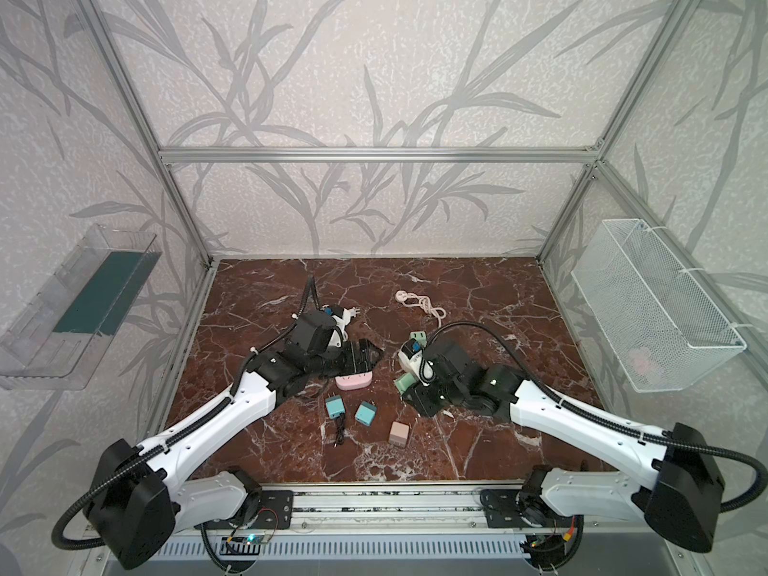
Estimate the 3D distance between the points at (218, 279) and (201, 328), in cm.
20.0
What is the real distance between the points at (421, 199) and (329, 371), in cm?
67.8
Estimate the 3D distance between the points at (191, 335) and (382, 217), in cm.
69.6
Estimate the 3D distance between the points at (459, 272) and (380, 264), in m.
0.271
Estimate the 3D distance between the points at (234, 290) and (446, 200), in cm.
74.3
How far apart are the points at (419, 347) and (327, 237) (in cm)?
64.1
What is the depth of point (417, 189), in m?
1.089
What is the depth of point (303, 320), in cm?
59.8
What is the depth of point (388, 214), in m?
1.158
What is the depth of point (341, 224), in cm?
118.5
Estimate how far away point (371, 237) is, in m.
1.227
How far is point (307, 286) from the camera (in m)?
0.630
